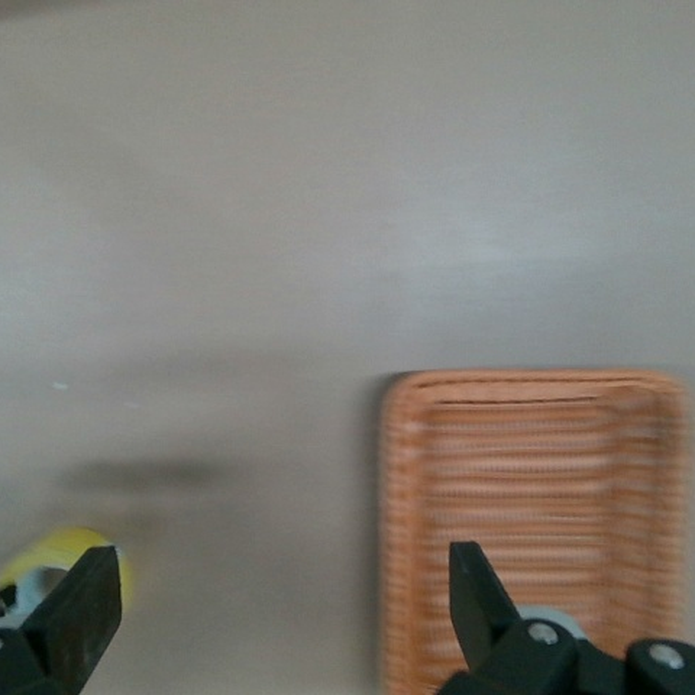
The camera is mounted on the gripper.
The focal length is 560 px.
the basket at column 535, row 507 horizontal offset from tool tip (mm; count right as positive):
208
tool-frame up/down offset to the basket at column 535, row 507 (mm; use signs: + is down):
124
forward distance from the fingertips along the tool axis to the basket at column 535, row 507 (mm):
331
